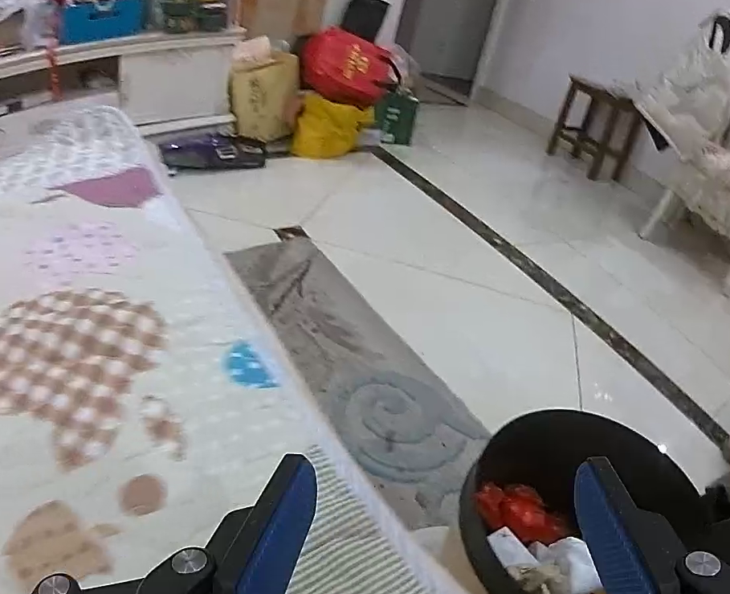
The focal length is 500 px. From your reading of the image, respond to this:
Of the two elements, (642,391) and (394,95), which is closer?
(642,391)

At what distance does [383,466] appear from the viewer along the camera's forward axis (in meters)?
0.786

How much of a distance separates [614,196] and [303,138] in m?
1.502

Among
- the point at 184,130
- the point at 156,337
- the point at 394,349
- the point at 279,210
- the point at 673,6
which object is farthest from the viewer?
the point at 673,6

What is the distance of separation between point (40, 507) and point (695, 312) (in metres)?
1.762

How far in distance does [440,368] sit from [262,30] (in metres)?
1.649

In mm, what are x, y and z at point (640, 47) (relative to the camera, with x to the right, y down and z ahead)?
(1404, -1404, 2128)

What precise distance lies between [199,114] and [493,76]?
7.419 ft

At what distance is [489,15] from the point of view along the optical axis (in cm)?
349.6

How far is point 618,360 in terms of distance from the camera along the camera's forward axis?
3.684 feet

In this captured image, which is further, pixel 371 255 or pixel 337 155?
pixel 337 155

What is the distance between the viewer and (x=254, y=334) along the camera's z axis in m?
0.271

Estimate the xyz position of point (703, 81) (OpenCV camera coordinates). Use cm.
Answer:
(119.9, -84.7, 139.3)

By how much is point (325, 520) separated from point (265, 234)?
1215 mm

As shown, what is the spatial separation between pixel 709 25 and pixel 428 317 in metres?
1.619

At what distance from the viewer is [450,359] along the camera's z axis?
103.3 cm

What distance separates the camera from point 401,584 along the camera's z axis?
16.5cm

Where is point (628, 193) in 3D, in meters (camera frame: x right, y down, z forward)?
(1.345, -0.574, 2.285)

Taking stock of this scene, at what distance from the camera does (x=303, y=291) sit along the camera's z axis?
1.153 metres

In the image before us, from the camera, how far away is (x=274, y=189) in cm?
158.7

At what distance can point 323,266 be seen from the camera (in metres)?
1.251

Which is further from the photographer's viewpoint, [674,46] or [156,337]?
[674,46]

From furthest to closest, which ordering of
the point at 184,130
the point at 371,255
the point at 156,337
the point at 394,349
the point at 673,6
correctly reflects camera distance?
the point at 673,6
the point at 184,130
the point at 371,255
the point at 394,349
the point at 156,337
